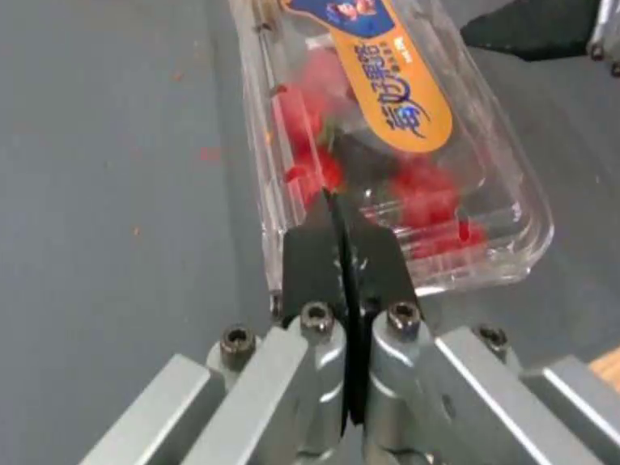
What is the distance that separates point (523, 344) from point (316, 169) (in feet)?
0.321

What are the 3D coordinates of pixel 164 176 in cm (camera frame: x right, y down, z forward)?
(-6.7, -1.9, 17.8)

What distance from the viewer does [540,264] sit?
0.579 ft

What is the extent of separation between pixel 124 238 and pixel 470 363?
0.453 feet

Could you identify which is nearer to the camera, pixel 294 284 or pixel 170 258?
pixel 294 284

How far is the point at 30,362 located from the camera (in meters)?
0.135

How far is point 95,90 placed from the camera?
0.643ft

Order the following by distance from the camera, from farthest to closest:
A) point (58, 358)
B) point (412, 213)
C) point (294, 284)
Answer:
point (412, 213), point (58, 358), point (294, 284)

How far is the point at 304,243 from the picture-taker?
11.6 cm

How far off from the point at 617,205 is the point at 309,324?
187mm

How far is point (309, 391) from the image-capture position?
3.45 inches

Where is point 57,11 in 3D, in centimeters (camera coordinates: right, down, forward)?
(-14.8, -9.7, 22.0)

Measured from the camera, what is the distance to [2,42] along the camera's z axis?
0.204 metres

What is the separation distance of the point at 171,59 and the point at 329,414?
0.178 metres

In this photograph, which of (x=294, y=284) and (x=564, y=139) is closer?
(x=294, y=284)

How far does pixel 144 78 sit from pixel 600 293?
23.2 centimetres

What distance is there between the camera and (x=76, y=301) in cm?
14.7

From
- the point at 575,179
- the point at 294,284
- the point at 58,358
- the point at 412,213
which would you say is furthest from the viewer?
the point at 575,179

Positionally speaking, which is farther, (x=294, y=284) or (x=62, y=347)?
(x=62, y=347)

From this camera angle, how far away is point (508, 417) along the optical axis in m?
0.069

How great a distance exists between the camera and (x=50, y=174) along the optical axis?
17.0 centimetres

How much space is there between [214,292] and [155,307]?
2.2 centimetres

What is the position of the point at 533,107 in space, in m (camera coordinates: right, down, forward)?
(0.128, -0.053, 0.226)
